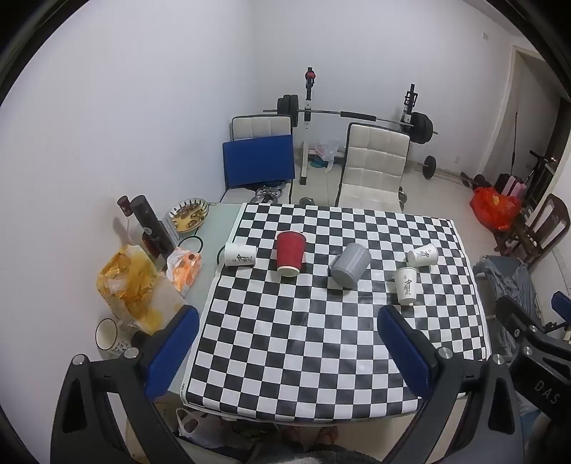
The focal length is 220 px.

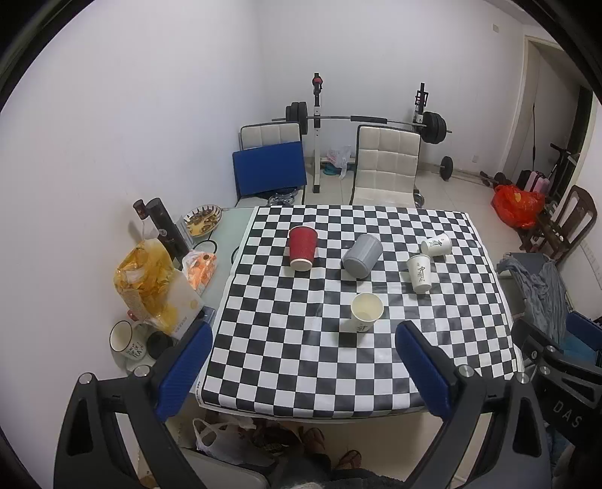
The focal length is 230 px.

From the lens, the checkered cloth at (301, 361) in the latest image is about 51 centimeters away.
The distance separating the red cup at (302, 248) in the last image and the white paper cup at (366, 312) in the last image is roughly 26 centimeters.
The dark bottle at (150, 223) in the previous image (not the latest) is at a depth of 52 centimeters.
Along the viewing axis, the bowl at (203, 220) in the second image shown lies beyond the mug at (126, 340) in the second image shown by 38 centimeters.
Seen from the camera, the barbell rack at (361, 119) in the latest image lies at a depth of 179 centimeters.
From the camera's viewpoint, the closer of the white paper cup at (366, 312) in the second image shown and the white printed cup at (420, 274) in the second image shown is the white paper cup.
